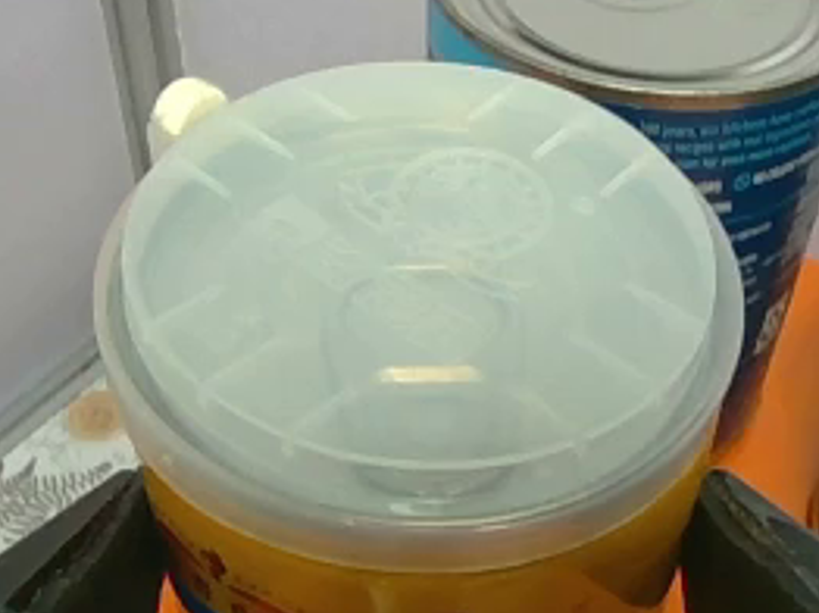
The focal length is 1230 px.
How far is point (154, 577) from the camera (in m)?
0.14
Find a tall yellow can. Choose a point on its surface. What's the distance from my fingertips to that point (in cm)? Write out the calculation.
Where the fingertips would meet: pixel (424, 496), depth ≈ 14.9 cm
Tall yellow can: pixel (423, 311), depth ≈ 11.5 cm
Forward = object depth − fingertip depth = 11.5 − 14.9 = -3.4 cm
Right of the fingertips ≈ 0.0 cm
Down from the fingertips ≈ -2.2 cm
Straight-line distance = √(forward² + right² + down²) = √((-3.4)² + 0.0² + (-2.2)²) = 4.0 cm
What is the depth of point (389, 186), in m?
0.13
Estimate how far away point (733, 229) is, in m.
0.22
